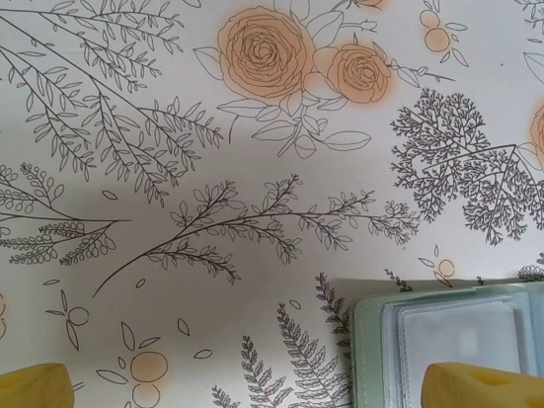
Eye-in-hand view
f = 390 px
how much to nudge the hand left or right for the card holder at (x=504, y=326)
Right: 3.9 inches
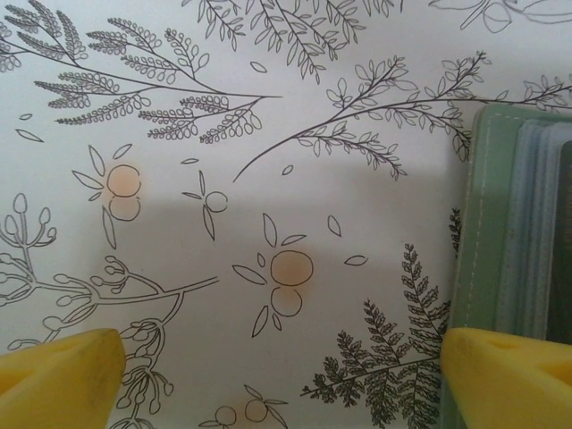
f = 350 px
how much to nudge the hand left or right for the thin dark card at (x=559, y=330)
Right: 2.8 inches
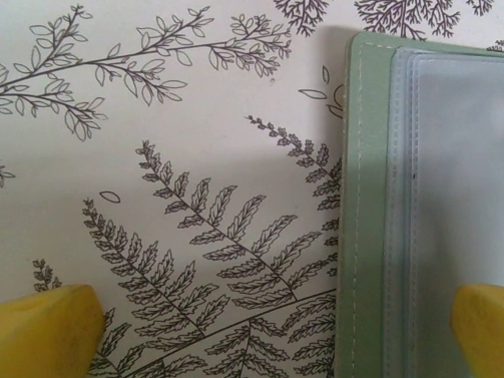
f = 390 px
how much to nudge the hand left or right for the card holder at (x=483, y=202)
Right: 2.1 inches
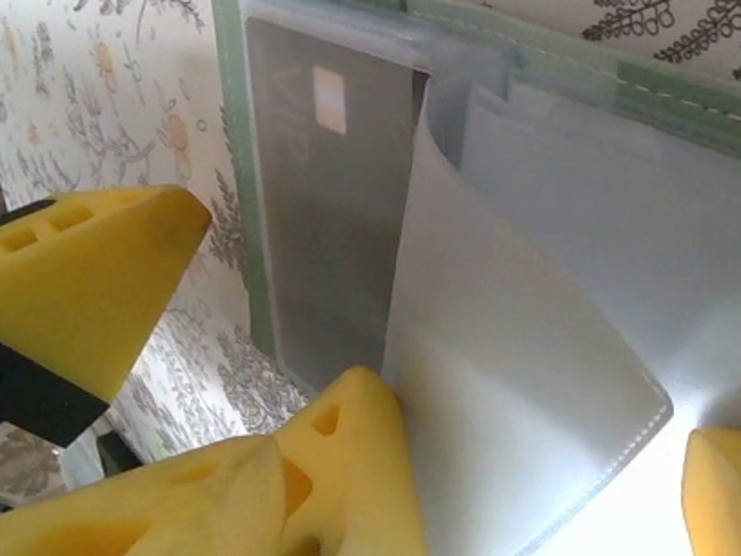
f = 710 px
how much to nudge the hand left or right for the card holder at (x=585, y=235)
Right: 0.6 inches
